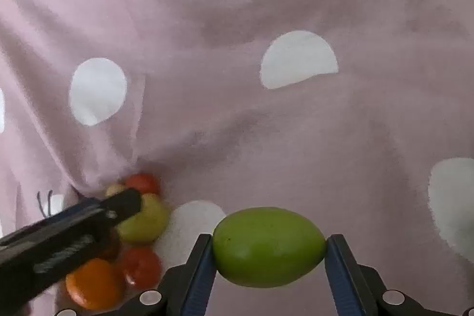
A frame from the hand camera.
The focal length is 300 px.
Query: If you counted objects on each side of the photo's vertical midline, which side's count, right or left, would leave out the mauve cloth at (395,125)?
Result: left
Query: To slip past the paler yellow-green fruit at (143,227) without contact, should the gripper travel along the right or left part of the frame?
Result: right
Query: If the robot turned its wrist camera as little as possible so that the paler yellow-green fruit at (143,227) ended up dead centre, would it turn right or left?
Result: left
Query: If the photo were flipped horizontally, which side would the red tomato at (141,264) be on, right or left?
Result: right
